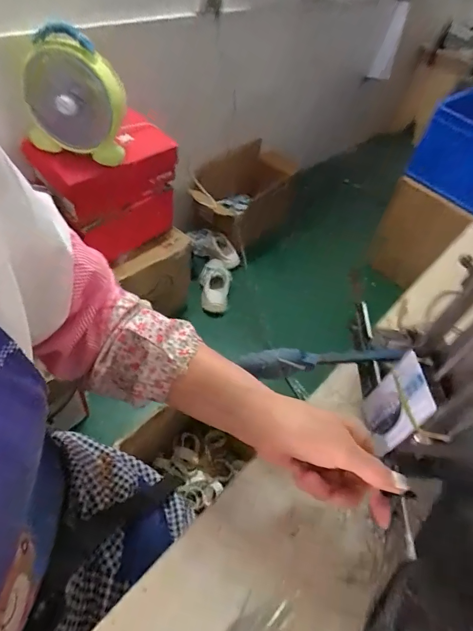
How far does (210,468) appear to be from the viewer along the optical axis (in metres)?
0.98

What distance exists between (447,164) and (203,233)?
0.87 meters

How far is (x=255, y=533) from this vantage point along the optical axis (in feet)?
1.18

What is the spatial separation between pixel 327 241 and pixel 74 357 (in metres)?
1.35

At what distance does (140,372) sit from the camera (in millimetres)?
343

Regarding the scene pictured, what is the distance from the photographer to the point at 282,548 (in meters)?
0.36

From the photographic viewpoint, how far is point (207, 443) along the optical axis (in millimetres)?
1018

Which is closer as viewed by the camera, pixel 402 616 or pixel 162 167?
pixel 402 616

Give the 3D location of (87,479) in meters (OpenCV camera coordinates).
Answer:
(-0.157, 0.173, 0.407)

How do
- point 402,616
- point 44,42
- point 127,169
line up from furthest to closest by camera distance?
point 127,169 > point 44,42 > point 402,616

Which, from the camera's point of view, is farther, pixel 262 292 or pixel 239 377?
pixel 262 292

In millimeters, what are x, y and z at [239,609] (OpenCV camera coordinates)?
(3, 246, 323)

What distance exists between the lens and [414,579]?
332 mm

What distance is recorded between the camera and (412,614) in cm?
31.5

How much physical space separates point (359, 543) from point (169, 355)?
0.25 metres

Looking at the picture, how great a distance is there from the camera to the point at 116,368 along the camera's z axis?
35.7 cm

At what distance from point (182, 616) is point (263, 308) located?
1293mm

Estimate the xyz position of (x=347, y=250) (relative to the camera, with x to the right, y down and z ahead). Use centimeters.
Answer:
(43.8, -25.4, 152.0)

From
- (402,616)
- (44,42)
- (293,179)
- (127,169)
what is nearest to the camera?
(402,616)

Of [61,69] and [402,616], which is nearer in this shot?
[402,616]

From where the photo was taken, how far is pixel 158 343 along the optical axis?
0.34 metres

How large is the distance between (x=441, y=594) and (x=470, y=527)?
67mm
